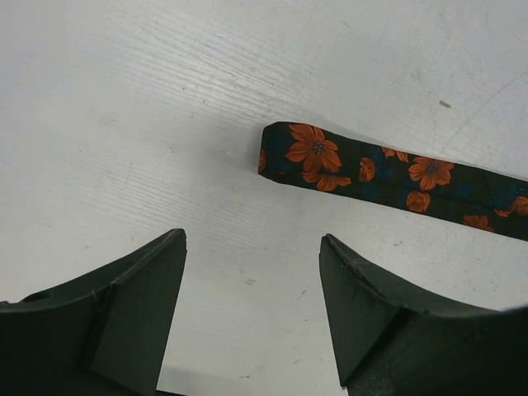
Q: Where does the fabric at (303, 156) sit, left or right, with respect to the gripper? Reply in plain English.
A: For alignment with the fabric at (303, 156), the direction of travel is right.
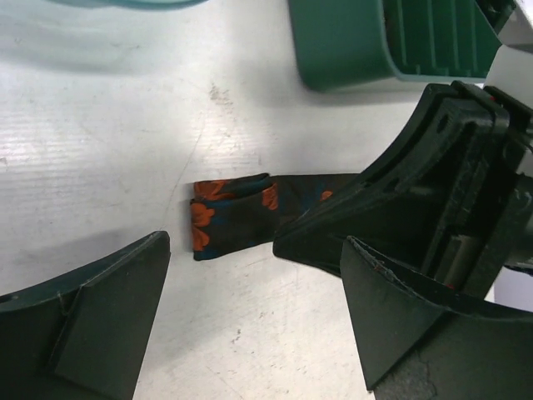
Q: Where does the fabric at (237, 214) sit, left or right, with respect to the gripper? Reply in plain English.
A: For alignment with the fabric at (237, 214), the direction of travel is left.
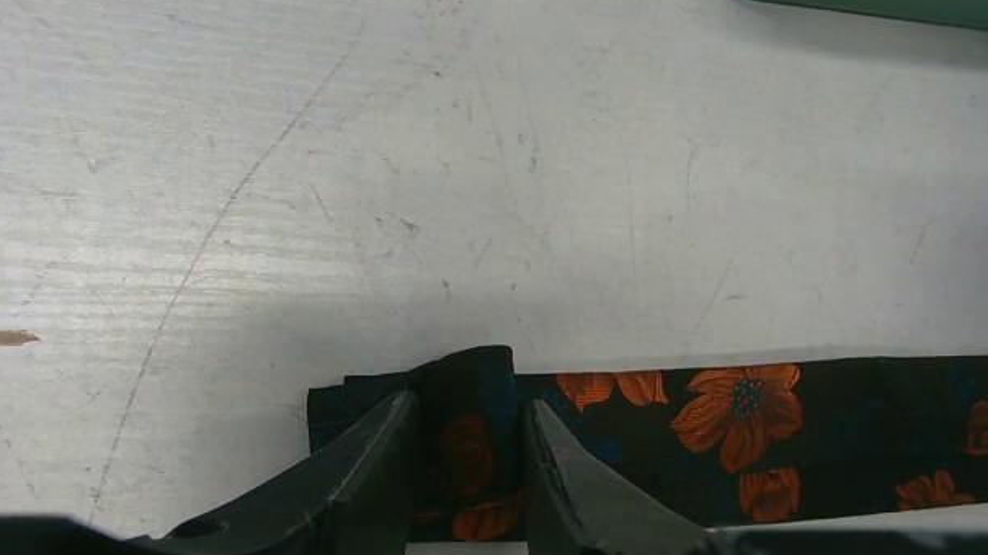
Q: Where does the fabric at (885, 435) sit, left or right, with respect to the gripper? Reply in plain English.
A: For alignment with the fabric at (885, 435), the direction of travel is right.
